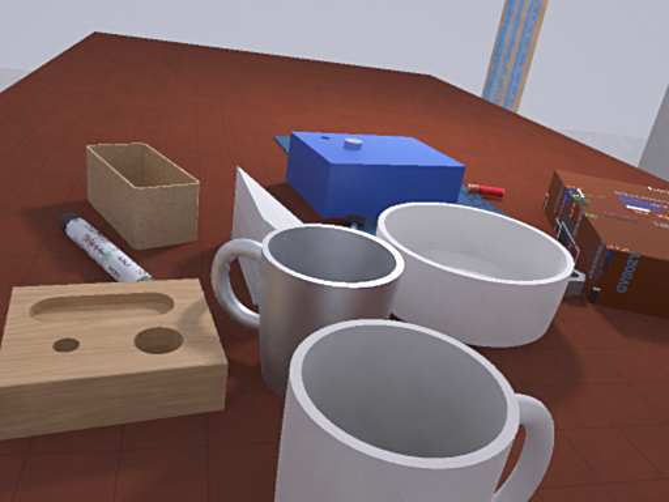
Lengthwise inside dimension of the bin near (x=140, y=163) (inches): 4.3
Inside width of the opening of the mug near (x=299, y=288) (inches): 2.7
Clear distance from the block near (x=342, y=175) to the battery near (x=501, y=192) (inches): 2.6
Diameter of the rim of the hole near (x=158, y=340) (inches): 0.9
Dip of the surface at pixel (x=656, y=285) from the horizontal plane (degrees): 90
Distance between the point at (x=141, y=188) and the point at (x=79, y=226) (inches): 2.2
